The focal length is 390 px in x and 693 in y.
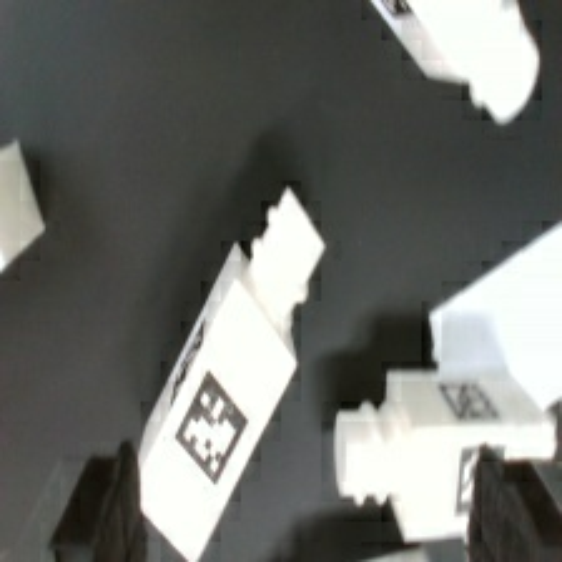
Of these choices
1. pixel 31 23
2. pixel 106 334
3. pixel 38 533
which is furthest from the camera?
pixel 106 334

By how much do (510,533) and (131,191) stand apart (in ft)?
0.475

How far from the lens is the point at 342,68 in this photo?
0.164 metres

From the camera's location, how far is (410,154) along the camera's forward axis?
0.569 feet

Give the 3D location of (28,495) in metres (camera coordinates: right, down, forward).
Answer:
(-0.115, 0.055, 0.178)

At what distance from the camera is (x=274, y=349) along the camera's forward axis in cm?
14.8

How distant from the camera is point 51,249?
6.40 inches

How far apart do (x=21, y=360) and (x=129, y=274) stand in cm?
5.0

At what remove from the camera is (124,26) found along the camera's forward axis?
0.153m

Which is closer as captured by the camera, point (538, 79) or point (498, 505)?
point (498, 505)

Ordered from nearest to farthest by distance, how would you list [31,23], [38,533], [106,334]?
[38,533]
[31,23]
[106,334]

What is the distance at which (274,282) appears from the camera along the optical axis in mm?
153

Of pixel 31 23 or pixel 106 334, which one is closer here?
pixel 31 23

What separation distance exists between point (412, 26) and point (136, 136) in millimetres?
109

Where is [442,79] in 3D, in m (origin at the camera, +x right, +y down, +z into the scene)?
(0.067, -0.048, 0.170)

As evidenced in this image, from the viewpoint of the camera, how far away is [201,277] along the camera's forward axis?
17.1cm

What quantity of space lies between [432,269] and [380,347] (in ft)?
0.103

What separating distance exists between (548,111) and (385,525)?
0.438 ft

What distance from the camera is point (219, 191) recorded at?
166mm

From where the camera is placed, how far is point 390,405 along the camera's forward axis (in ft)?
0.574

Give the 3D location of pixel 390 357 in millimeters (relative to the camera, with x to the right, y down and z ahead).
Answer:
(50, 22, 188)

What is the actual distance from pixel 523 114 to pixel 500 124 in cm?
1.1

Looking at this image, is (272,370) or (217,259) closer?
(272,370)
